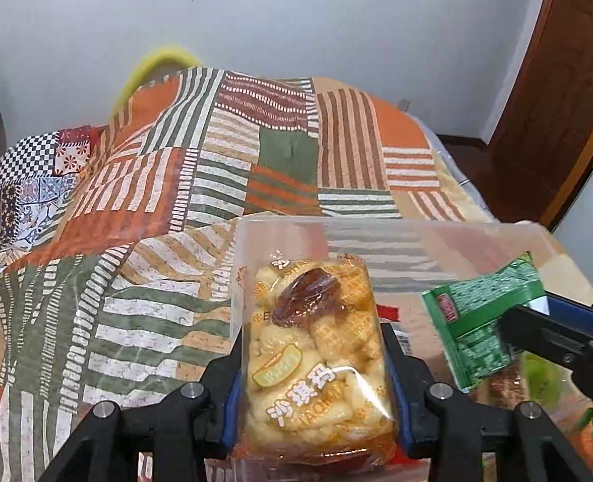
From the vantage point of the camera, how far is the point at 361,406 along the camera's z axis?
77 mm

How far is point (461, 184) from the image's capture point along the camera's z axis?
1.874ft

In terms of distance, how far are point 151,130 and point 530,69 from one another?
2232 mm

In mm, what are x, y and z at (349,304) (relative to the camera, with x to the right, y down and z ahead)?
(18, 22, 103)

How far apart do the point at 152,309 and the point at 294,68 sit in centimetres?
141.4

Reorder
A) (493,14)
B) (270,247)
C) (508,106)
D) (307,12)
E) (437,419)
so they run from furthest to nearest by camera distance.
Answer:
(508,106), (493,14), (307,12), (270,247), (437,419)

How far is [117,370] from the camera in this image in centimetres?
17.5

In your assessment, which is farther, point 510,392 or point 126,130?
point 126,130

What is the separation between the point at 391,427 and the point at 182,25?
142.9cm

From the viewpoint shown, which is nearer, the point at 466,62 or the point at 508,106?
the point at 466,62

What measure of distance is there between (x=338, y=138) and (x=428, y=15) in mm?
1359

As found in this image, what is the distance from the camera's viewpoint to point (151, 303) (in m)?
0.21

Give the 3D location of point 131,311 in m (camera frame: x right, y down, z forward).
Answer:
(-0.125, 0.051, 0.206)

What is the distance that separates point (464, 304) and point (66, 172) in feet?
2.87

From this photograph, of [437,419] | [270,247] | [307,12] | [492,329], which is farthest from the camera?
[307,12]

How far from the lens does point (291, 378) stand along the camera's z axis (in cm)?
8.4

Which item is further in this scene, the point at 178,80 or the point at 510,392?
the point at 178,80

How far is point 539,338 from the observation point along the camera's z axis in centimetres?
9.7

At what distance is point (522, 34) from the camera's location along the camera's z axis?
4.355 ft

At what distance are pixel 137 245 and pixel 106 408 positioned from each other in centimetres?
20.3

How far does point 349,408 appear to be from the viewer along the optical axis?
7.7 cm

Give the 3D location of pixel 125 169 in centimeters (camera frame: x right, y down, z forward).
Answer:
(-25.0, -10.5, 39.6)

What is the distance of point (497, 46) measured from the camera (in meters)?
1.41
